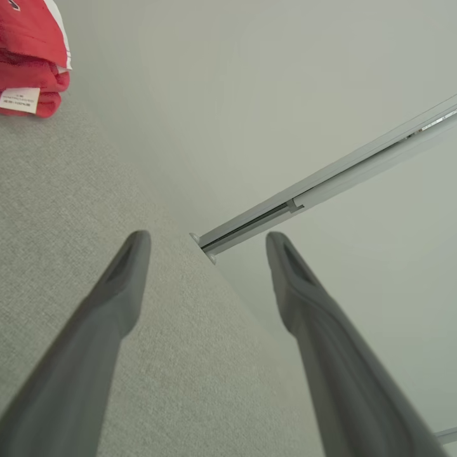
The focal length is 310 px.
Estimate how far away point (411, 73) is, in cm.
58.2
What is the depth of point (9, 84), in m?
0.24
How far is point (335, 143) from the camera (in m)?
0.65
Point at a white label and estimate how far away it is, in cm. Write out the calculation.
Location: (18, 100)
Opposite edges: (1, 94), (37, 101)
Size in pixels = √((37 - 1)² + (101 - 94)²) = 37 px
Real size ≈ 2.7 cm
Distance from the camera = focal length · real size / size in pixels = 310 · 2.7 / 37 = 22.6 cm
